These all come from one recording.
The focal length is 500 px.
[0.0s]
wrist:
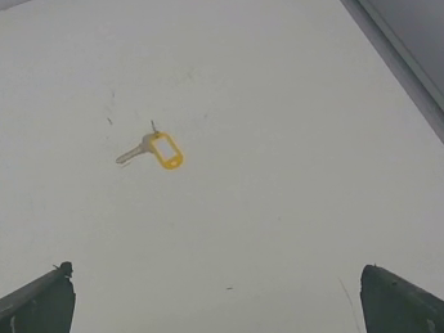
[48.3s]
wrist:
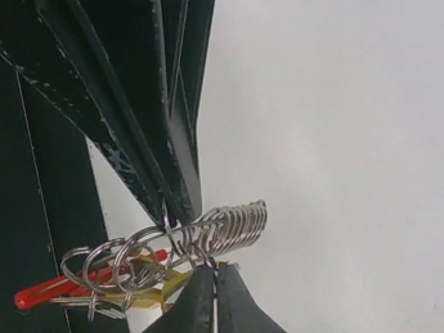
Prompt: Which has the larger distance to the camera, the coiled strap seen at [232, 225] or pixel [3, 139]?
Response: Pixel [3, 139]

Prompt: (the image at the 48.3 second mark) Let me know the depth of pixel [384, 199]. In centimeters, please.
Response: Approximately 39 centimetres

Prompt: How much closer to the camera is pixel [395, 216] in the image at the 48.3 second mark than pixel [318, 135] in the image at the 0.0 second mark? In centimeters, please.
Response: 9 centimetres

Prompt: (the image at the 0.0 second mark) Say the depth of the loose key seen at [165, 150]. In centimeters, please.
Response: Approximately 50 centimetres

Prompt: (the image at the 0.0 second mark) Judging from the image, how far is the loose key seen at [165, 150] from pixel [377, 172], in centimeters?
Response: Approximately 20 centimetres

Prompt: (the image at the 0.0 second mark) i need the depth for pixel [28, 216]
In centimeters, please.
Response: Approximately 48 centimetres

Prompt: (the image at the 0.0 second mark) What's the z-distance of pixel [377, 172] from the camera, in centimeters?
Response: Approximately 44 centimetres

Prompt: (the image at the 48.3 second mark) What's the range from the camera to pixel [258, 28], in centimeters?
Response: Approximately 42 centimetres

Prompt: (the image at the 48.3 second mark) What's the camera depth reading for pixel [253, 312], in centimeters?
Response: Approximately 10 centimetres

